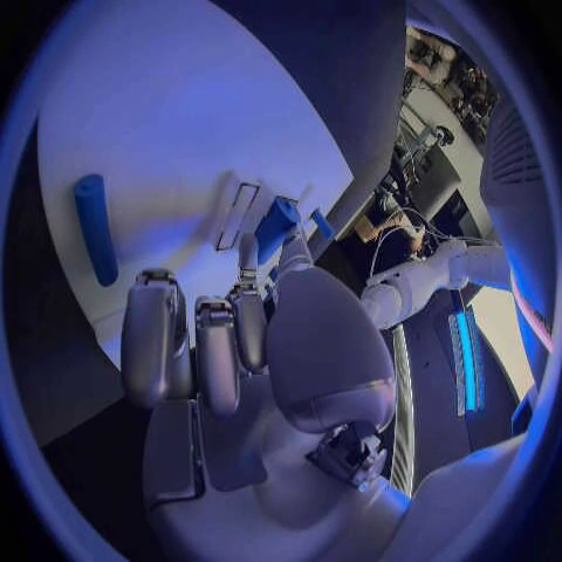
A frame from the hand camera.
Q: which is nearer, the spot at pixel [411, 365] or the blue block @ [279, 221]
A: blue block @ [279, 221]
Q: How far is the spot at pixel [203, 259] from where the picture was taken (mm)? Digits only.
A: 141
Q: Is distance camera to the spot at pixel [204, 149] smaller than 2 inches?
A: no
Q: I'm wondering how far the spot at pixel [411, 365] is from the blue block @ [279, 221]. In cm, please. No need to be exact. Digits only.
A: 313
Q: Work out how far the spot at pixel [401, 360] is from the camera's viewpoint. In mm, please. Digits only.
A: 2236
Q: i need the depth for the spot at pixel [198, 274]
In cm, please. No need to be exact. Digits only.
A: 15
